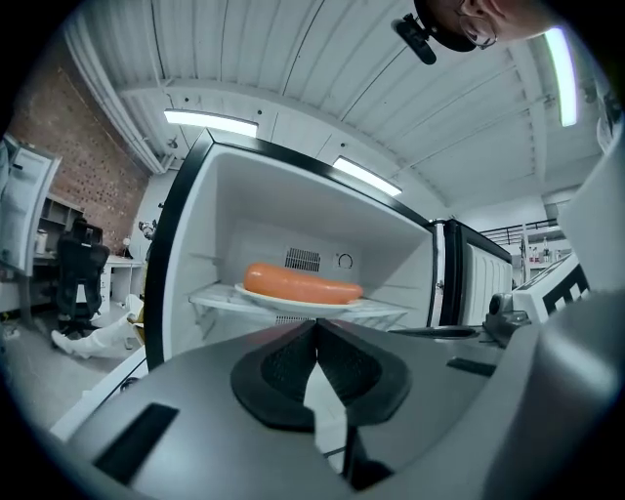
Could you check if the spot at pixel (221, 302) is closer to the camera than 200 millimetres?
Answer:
Yes.
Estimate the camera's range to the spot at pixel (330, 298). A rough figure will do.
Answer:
192 millimetres.
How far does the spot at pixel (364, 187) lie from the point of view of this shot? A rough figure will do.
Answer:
185 millimetres.
